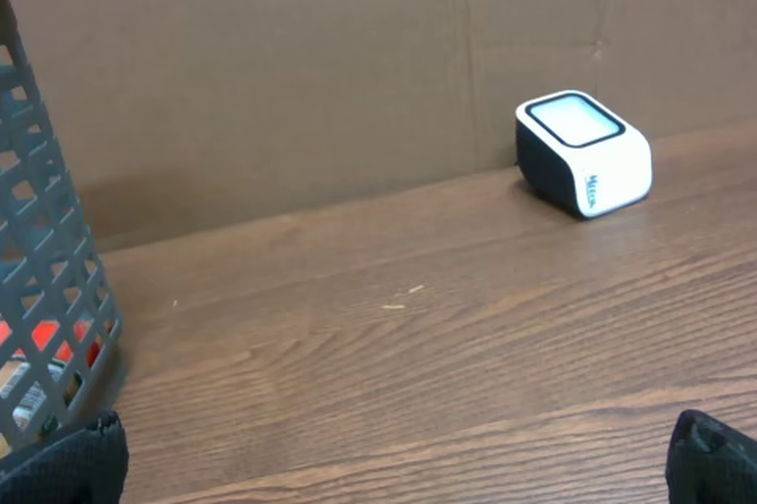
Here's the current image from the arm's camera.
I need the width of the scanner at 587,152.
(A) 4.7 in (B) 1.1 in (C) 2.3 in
A
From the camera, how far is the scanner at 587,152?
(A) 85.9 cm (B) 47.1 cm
B
